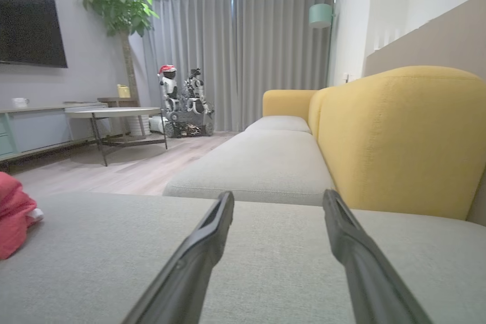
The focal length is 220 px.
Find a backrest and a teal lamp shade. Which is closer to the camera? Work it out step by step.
Backrest: pixel (407, 117), depth: about 49.6 cm
Teal lamp shade: pixel (323, 12), depth: about 270.3 cm
Compare the depths: 49.6 < 270.3
Answer: backrest
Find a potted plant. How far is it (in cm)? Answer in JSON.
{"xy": [125, 14], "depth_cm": 262.8}
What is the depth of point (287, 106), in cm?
280.4
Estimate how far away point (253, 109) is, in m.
3.686
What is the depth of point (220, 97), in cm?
365.6
